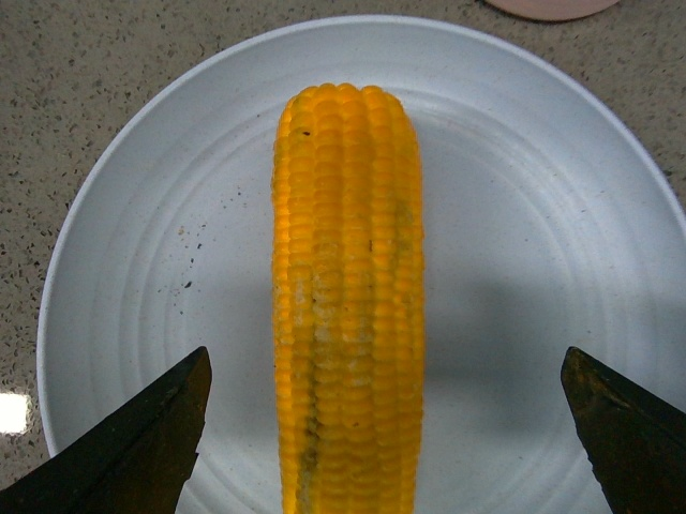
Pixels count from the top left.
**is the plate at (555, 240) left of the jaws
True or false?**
False

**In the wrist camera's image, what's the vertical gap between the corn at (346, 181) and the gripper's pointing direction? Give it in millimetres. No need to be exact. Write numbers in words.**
Up: twenty-nine millimetres

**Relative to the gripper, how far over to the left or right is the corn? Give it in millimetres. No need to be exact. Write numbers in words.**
Left: seven millimetres

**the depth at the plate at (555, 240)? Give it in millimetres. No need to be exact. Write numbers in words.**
One hundred sixty-three millimetres

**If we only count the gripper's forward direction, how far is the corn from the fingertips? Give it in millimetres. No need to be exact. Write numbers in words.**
Forty millimetres

